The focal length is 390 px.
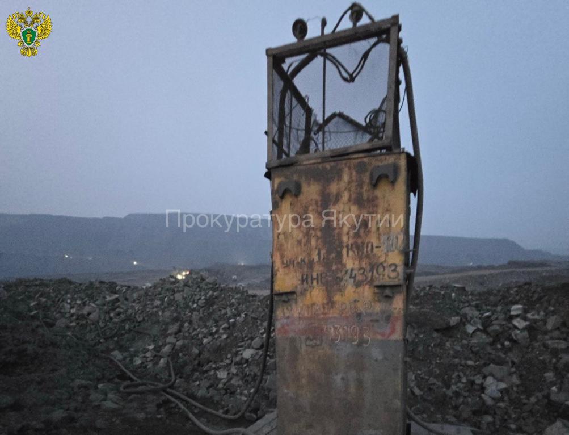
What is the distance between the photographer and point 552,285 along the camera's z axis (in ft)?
19.7

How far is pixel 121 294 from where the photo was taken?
8.84 m

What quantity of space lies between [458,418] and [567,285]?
2.93m

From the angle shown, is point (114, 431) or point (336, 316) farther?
point (114, 431)

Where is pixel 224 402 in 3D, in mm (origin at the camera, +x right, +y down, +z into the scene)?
(-781, 2430, 5055)

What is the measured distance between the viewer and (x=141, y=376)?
604 centimetres

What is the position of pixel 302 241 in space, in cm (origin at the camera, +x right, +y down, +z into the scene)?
(14, 18, 292)

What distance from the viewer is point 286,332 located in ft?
9.62

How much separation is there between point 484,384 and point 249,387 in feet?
9.76

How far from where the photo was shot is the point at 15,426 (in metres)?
3.71

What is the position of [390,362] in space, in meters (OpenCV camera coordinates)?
(0.73, 1.00, 2.66)

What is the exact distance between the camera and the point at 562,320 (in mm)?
5176

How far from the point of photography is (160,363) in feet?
20.4

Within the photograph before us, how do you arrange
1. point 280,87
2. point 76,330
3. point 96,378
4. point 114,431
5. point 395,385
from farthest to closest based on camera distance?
point 76,330 → point 96,378 → point 114,431 → point 280,87 → point 395,385

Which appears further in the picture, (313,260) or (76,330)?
(76,330)

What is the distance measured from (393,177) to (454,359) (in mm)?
3649

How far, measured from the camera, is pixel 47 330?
6.87m

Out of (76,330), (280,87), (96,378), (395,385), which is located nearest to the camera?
(395,385)

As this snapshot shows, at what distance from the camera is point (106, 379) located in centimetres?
568

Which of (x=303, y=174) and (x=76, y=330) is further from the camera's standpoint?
(x=76, y=330)

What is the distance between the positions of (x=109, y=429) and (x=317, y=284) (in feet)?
9.92

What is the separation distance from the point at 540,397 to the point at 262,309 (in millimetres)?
4168

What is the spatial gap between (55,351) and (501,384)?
624 cm
